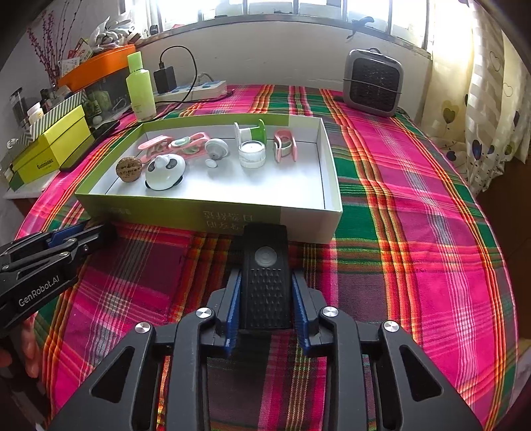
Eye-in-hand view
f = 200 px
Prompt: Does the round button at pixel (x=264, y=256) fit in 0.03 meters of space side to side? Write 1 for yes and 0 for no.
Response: 1

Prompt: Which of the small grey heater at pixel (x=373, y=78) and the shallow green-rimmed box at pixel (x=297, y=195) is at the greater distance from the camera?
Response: The small grey heater.

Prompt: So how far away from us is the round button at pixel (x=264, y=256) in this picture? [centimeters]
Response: 11.6 centimeters.

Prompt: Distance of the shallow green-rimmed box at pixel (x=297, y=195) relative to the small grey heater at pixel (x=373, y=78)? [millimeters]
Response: 318 millimeters.

